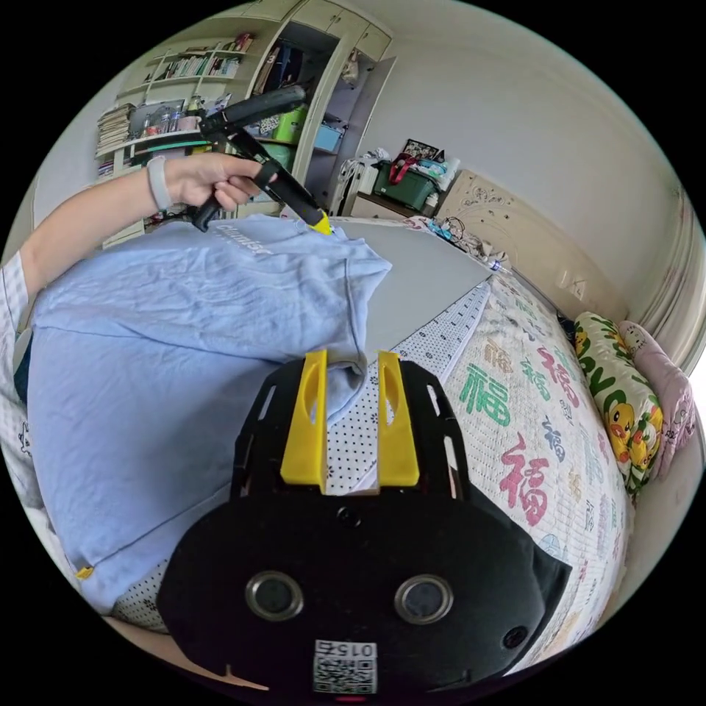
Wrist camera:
Is point (347, 177) farther from the camera than point (443, 256), or is it the other way around?
Options: point (443, 256) | point (347, 177)
Answer:
point (347, 177)
Is point (535, 401) farther from the camera than point (517, 290), or is it the other way around?
Options: point (517, 290) | point (535, 401)
Answer:
point (517, 290)
Is point (531, 340) farther from the camera than point (322, 340), or is it the other way around?
Options: point (531, 340) | point (322, 340)
Answer:
point (531, 340)
What distance is point (284, 301) from the camera at?
Options: 0.336 m | 2.554 m | 0.661 m | 1.299 m
Answer:
0.336 m
I need the actual distance from point (531, 340) to point (443, 256), not the on-screen one.
Options: 1.058 m | 0.636 m | 2.925 m | 1.759 m
Answer:
0.636 m
